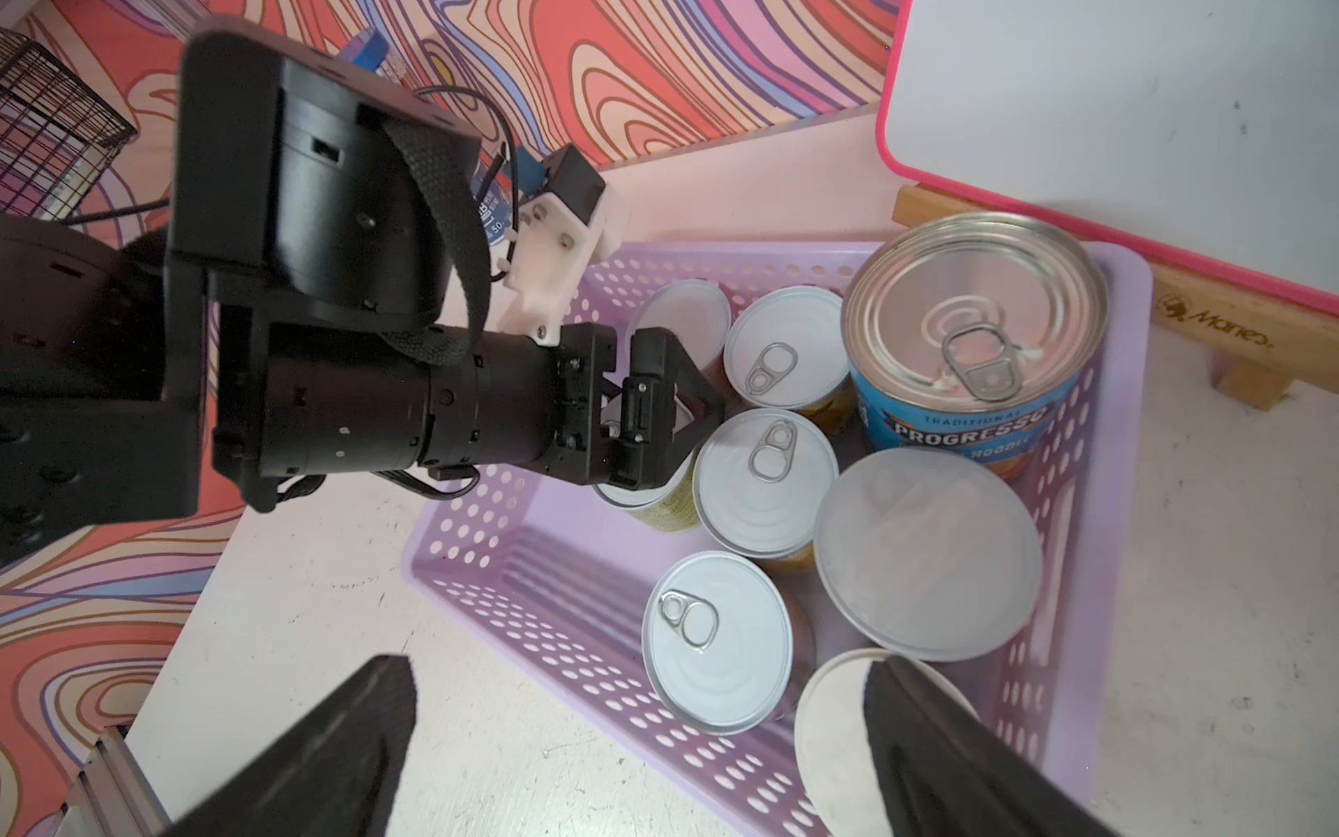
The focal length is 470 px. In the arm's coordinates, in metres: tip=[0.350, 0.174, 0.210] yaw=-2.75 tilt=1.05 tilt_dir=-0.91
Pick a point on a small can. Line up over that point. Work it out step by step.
Small can: pixel (764, 475)
Where the gripper would land: (784, 697)
Offset right in the picture: about 0.003 m
Offset up in the picture: about 0.096 m
Picture right, in the arm's axes = (cos(yaw), sin(yaw)) = (cos(-2.75), sin(-2.75)) = (-0.924, -0.382)
Picture up, in the arm's axes = (-sin(yaw), cos(yaw)) = (0.382, -0.924)
Move = offset right * picture right + offset up * picture up = 0.003 * (-0.924, -0.382) + 0.096 * (0.382, -0.924) = (0.034, -0.090) m
Goal = tip + move = (0.350, 0.174) + (0.034, -0.090) = (0.384, 0.084) m
Distance to move = sqrt(0.034^2 + (-0.090)^2) = 0.096 m
Already lined up (within 0.02 m)? 0.096 >= 0.02, so no
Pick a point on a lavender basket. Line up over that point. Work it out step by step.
Lavender basket: pixel (504, 556)
Where the gripper would land: (784, 697)
Offset right in the picture: about -0.215 m
Offset up in the picture: about 0.092 m
Picture right, in the arm's axes = (cos(yaw), sin(yaw)) = (cos(-2.75), sin(-2.75)) = (-0.924, -0.382)
Picture up, in the arm's axes = (-sin(yaw), cos(yaw)) = (0.382, -0.924)
Move = offset right * picture right + offset up * picture up = -0.215 * (-0.924, -0.382) + 0.092 * (0.382, -0.924) = (0.234, -0.003) m
Goal = tip + move = (0.350, 0.174) + (0.234, -0.003) = (0.584, 0.171) m
Distance to move = sqrt(0.234^2 + (-0.003)^2) = 0.234 m
Already lined up (within 0.02 m)? 0.234 >= 0.02, so no
